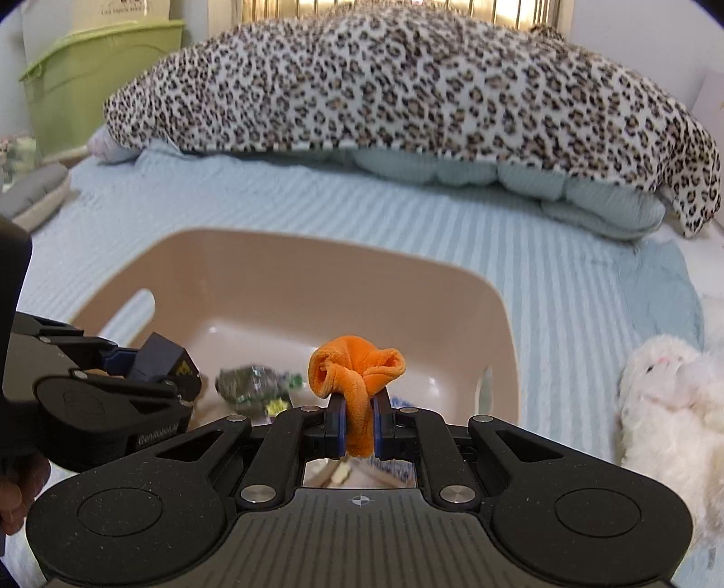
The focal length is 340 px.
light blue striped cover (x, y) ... (407, 217)
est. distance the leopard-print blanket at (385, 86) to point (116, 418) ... 62cm
